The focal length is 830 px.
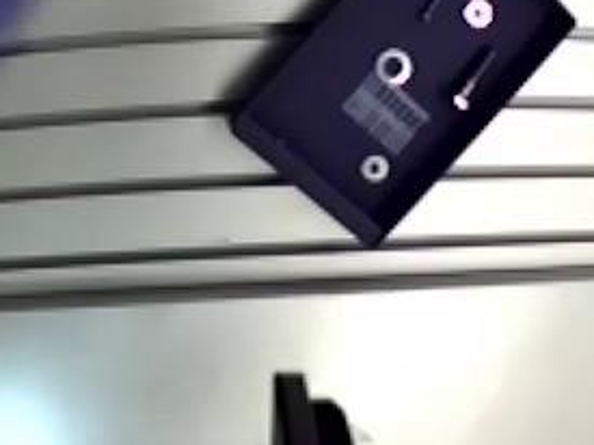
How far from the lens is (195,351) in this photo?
0.58 m

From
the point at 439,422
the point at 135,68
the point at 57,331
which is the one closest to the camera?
the point at 135,68

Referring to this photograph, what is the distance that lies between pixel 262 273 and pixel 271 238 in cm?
2.7

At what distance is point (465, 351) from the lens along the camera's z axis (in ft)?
1.97

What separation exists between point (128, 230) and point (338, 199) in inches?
5.66

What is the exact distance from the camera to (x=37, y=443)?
0.58m

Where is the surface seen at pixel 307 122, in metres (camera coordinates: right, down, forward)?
(0.007, -0.066, 0.543)

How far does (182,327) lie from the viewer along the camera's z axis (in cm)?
57.2

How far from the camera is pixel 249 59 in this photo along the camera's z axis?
1.749 feet

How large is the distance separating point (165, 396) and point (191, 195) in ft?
0.49

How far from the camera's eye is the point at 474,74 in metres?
0.54

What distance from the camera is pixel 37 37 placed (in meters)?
0.51

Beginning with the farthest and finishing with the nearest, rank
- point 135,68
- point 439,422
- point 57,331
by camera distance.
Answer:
point 439,422, point 57,331, point 135,68

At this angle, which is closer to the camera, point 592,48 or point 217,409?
point 592,48

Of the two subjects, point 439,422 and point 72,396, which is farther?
point 439,422

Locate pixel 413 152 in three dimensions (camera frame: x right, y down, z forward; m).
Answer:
(0.079, -0.048, 0.556)

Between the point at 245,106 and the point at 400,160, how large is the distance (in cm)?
11.5

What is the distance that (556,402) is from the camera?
24.57 inches

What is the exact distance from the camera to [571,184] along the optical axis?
585 millimetres

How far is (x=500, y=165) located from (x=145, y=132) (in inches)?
9.68

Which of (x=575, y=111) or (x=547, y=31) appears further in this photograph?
(x=575, y=111)

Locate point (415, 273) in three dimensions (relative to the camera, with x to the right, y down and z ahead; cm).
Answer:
(8.5, 3.6, 59.2)

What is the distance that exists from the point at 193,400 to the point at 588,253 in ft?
1.04
